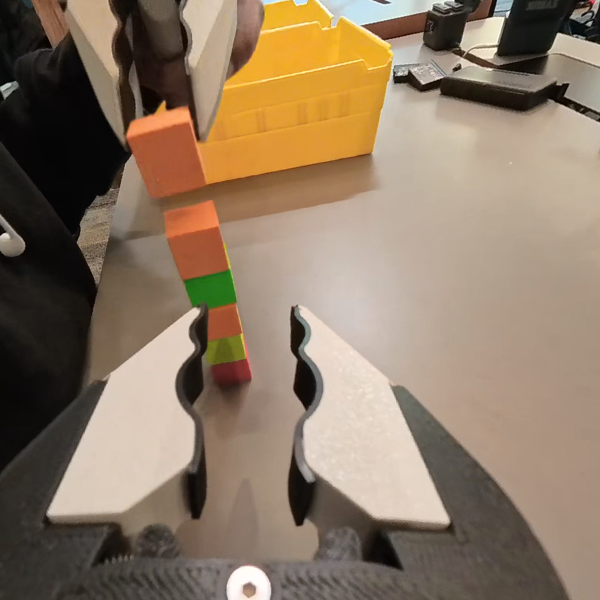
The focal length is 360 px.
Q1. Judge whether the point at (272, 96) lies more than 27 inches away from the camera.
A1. no

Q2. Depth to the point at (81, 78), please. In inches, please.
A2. 11.8 inches

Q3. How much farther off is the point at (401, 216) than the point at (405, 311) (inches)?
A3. 3.7 inches

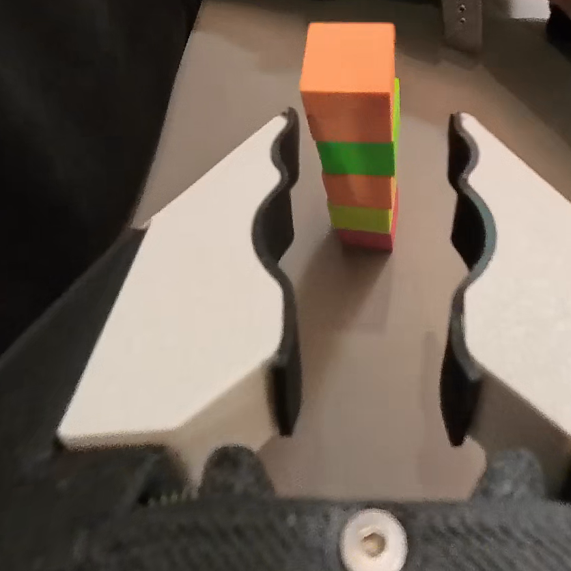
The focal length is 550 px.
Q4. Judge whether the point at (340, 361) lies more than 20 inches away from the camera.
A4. no

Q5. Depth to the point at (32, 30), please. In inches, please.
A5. 8.8 inches

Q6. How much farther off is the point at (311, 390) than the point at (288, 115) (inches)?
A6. 4.4 inches

